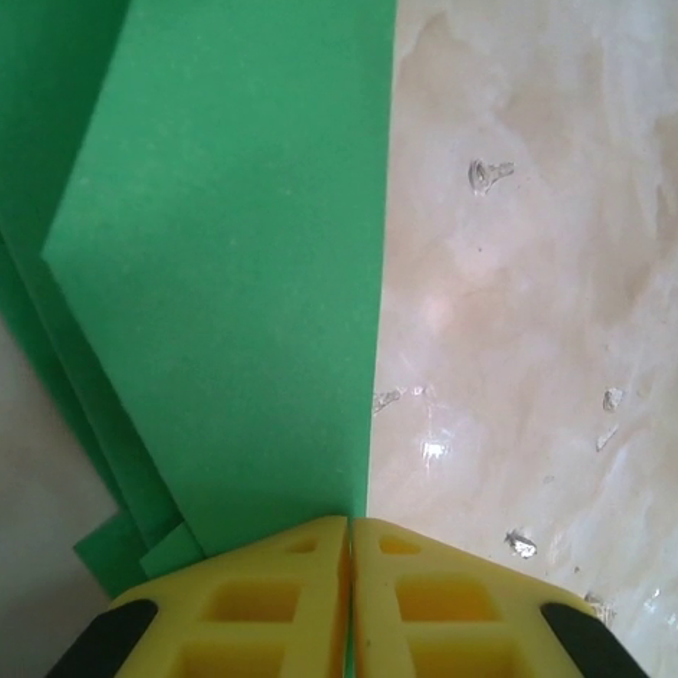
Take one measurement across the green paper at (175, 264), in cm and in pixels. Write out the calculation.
Physical span ≈ 4.7 cm
Opposite edges: (46, 258), (381, 275)
Apparent span = √((381 - 46)² + (275 - 258)²) = 335 px
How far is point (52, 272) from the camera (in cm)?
6.4
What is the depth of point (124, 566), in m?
0.075
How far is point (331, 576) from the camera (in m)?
0.070
